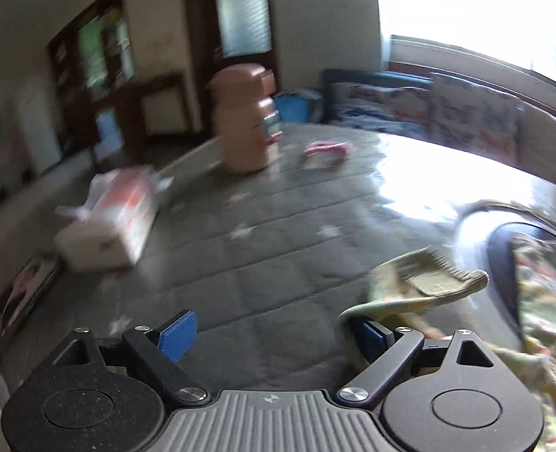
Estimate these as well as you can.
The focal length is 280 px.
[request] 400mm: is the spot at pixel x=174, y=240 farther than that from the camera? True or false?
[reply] false
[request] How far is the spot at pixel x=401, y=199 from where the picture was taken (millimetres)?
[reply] 317mm
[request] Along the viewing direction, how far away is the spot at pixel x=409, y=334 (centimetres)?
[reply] 9.5cm
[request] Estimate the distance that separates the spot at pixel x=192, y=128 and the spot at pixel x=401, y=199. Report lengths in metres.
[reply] 2.590m
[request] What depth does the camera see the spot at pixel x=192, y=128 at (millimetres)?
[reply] 2526mm
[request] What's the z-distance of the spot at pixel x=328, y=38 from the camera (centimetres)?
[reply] 160.5cm
